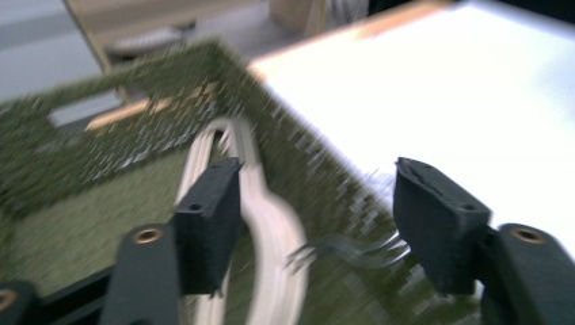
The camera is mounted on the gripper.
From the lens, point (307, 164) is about 0.226 metres away.
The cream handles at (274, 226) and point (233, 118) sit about 0.179 metres from each other.
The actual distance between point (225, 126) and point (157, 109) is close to 0.075 metres.
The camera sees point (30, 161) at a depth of 0.280 metres.
